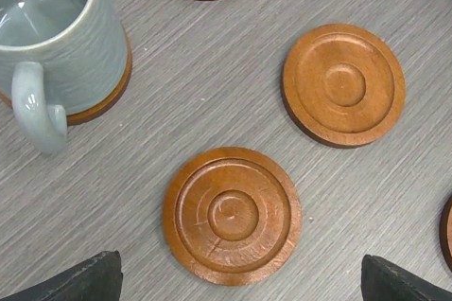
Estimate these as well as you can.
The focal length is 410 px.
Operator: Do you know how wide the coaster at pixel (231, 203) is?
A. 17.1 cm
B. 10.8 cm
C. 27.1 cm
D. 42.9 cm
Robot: B
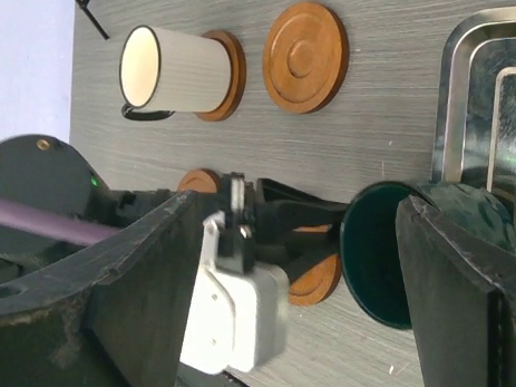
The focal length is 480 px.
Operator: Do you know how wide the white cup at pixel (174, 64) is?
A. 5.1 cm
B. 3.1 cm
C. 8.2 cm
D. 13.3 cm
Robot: C
